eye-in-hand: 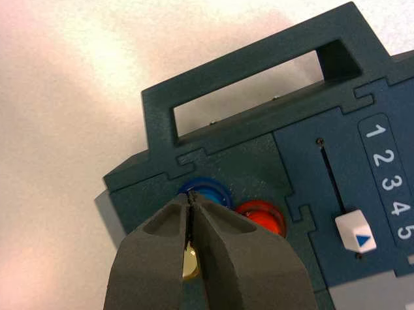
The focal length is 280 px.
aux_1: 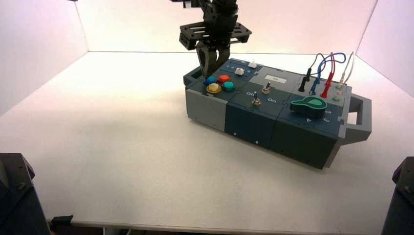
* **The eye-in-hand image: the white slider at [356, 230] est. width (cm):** 1.6
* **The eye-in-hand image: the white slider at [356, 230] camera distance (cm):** 14.1
